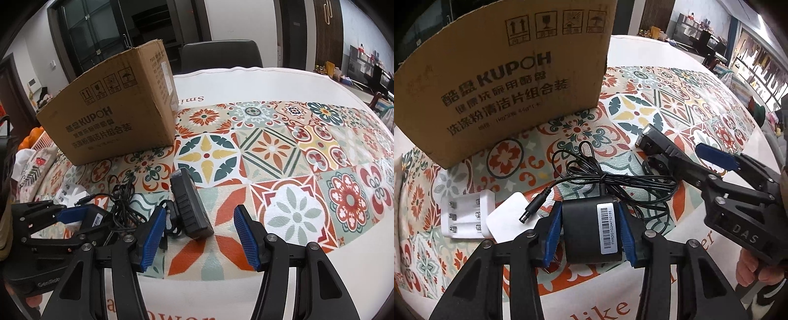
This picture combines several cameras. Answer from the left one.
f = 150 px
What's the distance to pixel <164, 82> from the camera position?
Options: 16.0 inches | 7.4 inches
7.4 inches
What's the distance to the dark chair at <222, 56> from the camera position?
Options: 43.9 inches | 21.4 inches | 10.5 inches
21.4 inches
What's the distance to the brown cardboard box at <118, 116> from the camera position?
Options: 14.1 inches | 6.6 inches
6.6 inches
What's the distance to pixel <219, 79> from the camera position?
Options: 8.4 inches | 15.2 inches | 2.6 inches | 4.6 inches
15.2 inches
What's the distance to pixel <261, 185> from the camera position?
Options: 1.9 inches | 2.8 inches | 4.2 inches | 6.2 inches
6.2 inches
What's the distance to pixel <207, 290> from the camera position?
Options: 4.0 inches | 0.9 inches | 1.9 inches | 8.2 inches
4.0 inches
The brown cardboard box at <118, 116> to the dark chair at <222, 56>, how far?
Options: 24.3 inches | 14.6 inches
24.3 inches
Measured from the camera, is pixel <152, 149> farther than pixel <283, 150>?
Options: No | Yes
Yes
